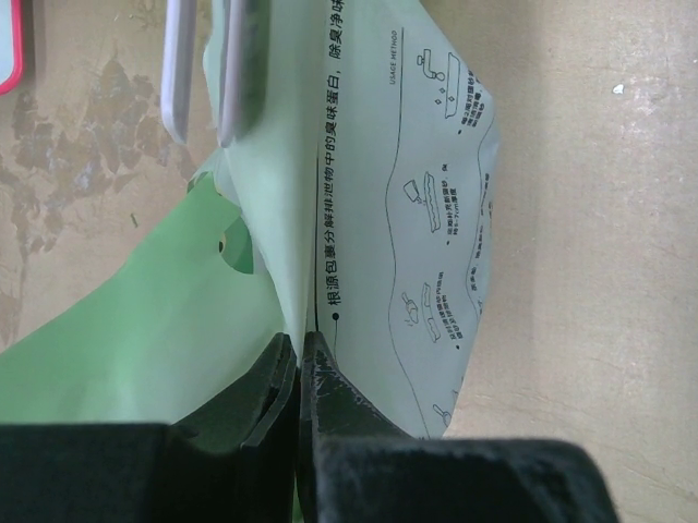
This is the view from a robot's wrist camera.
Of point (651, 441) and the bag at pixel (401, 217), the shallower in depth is the bag at pixel (401, 217).
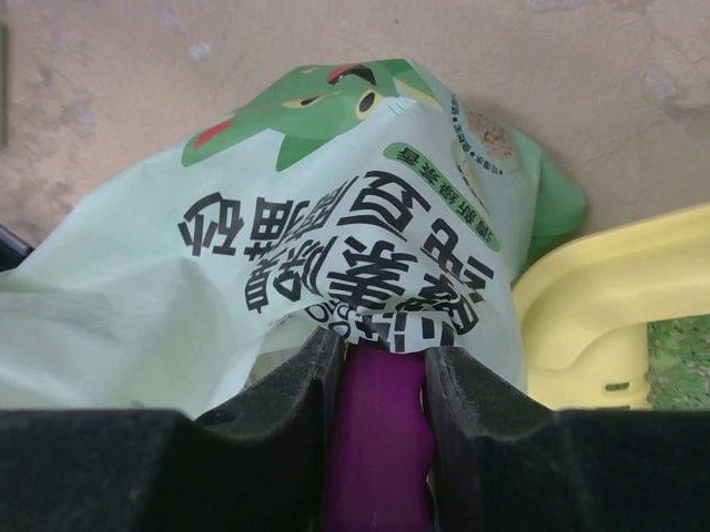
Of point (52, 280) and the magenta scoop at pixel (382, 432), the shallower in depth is the magenta scoop at pixel (382, 432).
